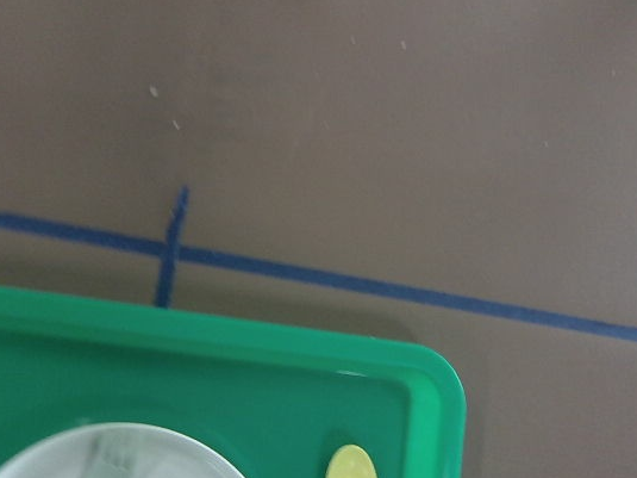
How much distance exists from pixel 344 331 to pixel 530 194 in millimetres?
161

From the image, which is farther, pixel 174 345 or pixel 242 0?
pixel 242 0

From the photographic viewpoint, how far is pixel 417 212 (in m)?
0.365

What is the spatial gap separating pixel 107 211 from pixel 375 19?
21.3 cm

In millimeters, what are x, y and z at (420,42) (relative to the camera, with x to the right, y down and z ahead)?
(69, -133, 377)

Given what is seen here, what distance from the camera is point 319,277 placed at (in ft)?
1.151

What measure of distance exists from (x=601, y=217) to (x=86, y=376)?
0.355 meters

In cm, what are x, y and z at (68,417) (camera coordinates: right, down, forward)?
(-14.2, 10.2, 31.5)

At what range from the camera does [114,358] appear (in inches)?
12.61

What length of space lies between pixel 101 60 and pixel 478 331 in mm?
293

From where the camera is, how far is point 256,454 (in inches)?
12.95

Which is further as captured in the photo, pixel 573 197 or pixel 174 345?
pixel 573 197

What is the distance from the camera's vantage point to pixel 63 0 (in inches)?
13.33

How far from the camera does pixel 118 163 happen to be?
337 mm

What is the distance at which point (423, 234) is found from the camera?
1.195 feet

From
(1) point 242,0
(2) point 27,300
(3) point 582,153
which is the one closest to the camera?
(2) point 27,300

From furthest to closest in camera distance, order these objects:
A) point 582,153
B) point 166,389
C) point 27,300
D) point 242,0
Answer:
1. point 582,153
2. point 242,0
3. point 166,389
4. point 27,300

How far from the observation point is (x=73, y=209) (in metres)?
0.331

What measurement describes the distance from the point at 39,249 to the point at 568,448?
0.364m

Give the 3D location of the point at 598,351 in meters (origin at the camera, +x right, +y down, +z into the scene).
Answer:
(0.196, 0.078, 0.380)

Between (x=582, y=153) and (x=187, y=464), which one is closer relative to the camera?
(x=187, y=464)

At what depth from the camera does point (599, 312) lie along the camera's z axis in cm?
38.2

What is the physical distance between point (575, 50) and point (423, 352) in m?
0.247
